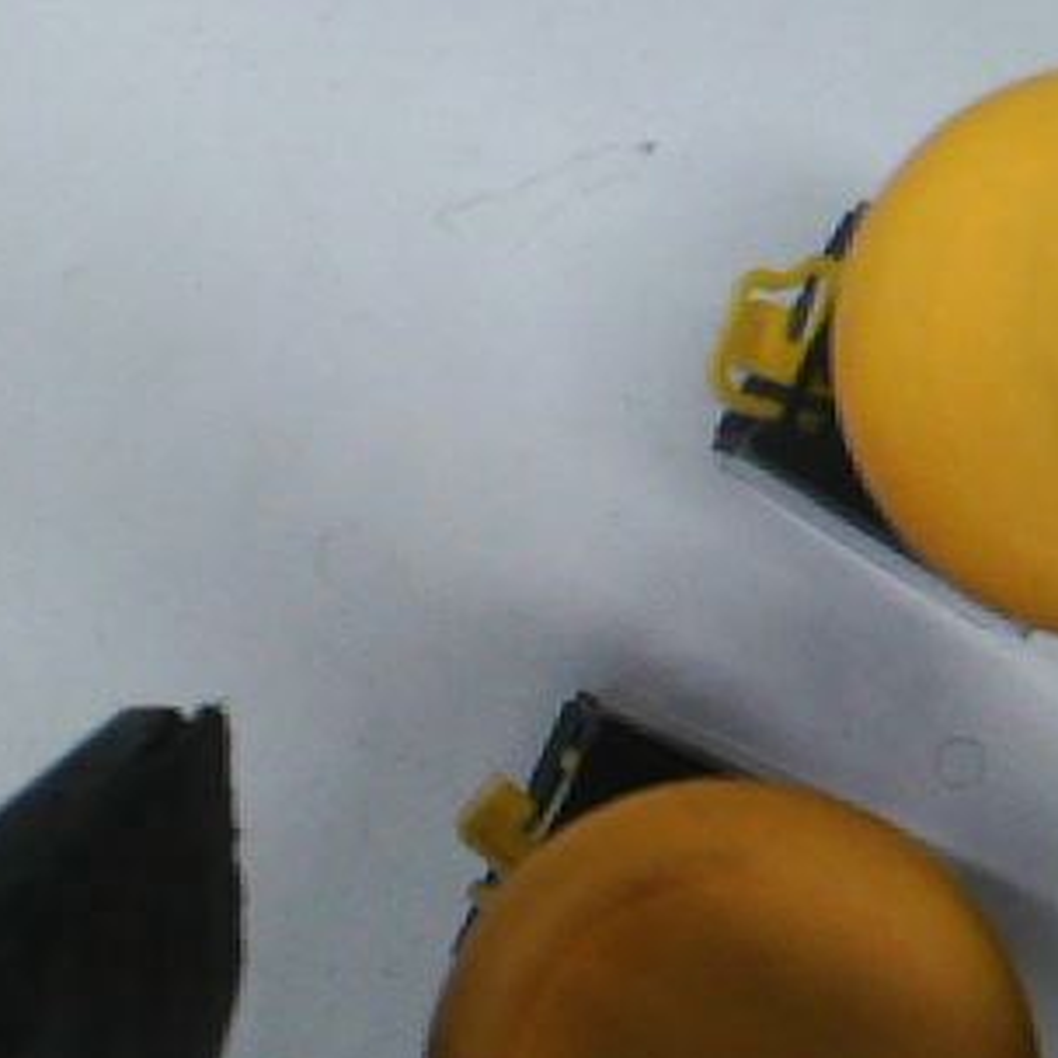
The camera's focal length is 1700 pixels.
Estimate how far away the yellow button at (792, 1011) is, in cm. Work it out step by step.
Actual span ≈ 3.7 cm
Opposite edges: (436, 1011), (1028, 1011)
Span in the image = 1028 − 436 = 592 px
Depth = focal length × actual span ÷ span in the image = 1700 × 3.7 ÷ 592 = 10.6 cm
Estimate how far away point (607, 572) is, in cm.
18.1
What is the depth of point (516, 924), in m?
0.106
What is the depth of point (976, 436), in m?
0.108
